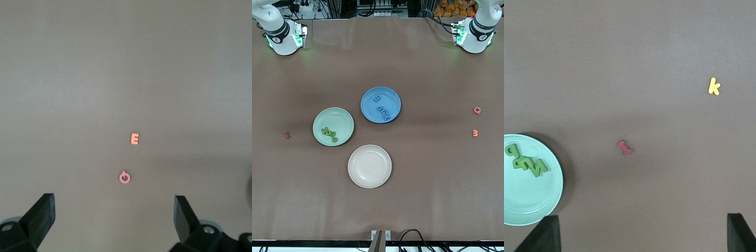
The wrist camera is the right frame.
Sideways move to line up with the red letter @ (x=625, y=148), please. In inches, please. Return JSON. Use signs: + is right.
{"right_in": -2.5}
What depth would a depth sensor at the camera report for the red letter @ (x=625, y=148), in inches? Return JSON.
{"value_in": 23.8}
